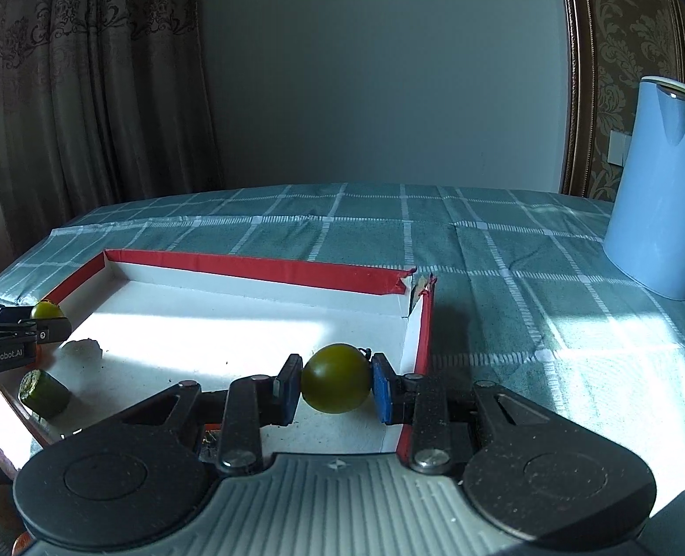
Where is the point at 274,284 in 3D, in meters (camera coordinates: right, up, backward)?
(-0.051, -0.005, -0.245)

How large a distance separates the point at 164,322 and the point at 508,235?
0.36m

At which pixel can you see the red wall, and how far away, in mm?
[423,342], 165 mm

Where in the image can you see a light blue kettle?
[651, 188]

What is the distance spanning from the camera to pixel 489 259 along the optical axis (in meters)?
0.29

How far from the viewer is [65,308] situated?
0.23m

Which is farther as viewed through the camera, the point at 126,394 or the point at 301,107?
the point at 301,107

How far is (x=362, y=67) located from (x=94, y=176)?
0.85 m

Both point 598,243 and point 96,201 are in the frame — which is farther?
point 96,201

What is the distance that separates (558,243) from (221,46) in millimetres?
1250

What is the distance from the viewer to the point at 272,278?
24.4cm

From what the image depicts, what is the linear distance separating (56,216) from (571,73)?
1.43 m

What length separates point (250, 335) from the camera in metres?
0.22

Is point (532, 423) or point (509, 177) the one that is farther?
point (509, 177)

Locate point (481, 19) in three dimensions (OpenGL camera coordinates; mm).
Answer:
(385, 711, -633)

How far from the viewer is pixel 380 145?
3.153ft

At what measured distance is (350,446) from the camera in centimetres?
14.8

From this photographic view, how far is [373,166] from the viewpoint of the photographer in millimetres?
1007

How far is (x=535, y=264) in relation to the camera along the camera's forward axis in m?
0.28
